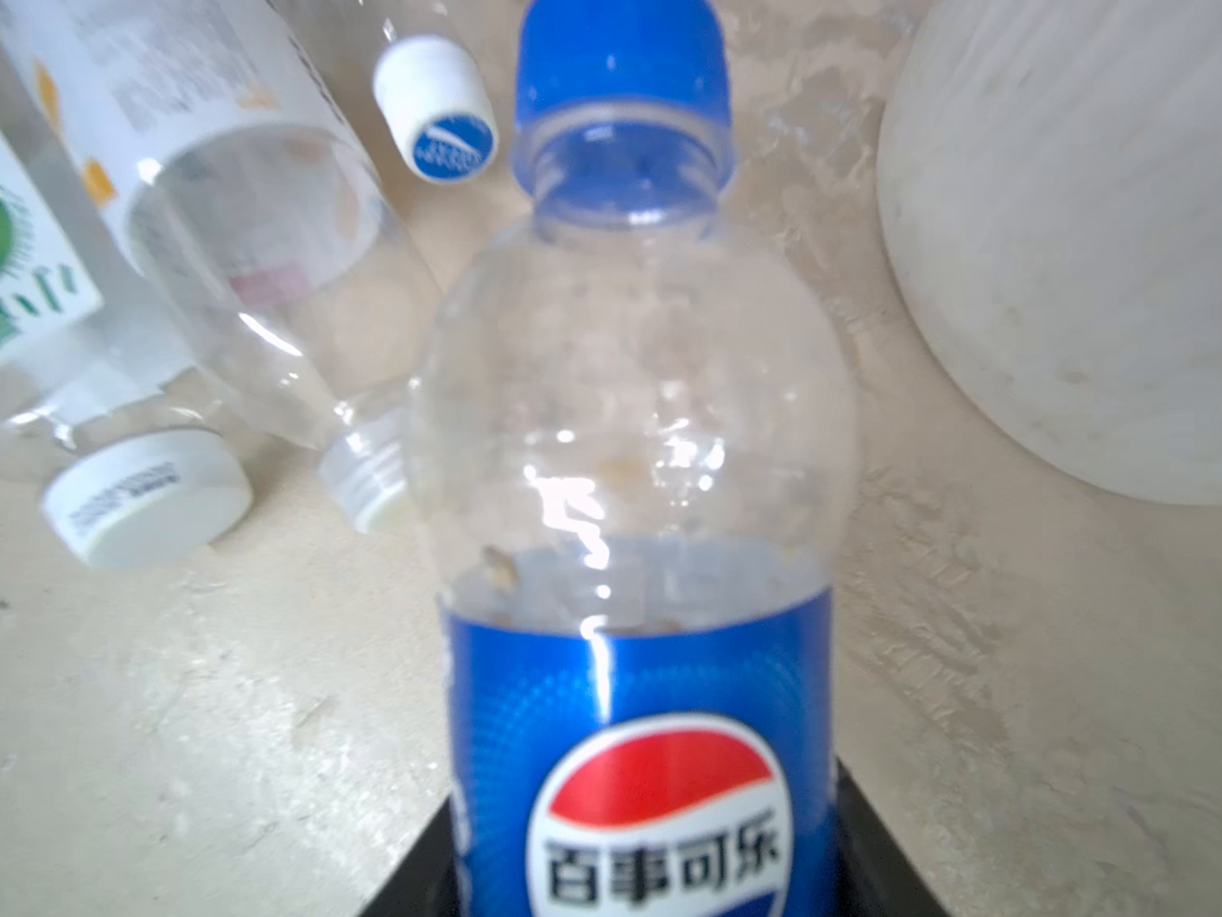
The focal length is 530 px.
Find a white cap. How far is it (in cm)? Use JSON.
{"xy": [153, 496], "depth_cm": 13.6}
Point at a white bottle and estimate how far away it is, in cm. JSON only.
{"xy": [184, 100], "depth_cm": 12.4}
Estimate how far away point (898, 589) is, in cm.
18.4
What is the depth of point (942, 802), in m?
0.17
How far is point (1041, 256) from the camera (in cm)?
13.9
